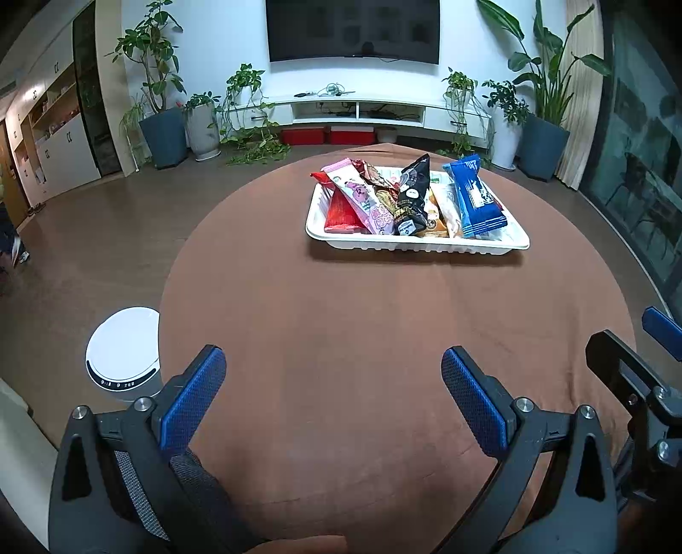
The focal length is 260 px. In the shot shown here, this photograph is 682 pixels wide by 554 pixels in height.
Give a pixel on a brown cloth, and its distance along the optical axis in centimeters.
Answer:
[341,320], 23.9 centimeters

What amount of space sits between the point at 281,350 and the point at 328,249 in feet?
0.448

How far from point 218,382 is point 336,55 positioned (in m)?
2.167

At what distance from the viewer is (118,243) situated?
116.7cm

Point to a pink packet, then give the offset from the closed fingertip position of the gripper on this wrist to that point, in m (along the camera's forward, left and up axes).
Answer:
(367,200), offset (0.182, -0.040, 0.122)

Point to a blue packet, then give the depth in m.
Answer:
(478,196), 0.284 m

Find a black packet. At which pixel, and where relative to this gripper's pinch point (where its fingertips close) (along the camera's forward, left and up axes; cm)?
[412, 196], offset (18.4, -9.8, 13.1)

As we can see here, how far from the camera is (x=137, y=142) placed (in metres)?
1.778

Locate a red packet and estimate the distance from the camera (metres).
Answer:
(341, 211), 0.321 metres

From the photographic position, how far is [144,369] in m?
0.447

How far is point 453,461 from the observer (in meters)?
0.141

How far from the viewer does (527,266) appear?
280 mm

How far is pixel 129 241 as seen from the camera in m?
1.168

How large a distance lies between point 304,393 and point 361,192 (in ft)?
0.776

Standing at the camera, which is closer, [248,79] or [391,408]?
[391,408]

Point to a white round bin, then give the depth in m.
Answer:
(124, 354), 0.446 m

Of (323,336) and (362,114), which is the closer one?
(323,336)

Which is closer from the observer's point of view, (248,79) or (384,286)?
(384,286)

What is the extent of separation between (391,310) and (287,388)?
11.7cm

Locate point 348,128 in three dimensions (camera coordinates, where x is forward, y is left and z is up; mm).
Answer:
(1778, -103, 1081)

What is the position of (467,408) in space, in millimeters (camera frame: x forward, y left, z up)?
(78, -48, -49)

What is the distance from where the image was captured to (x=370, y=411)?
177mm

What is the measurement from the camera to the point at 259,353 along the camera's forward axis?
0.214 metres
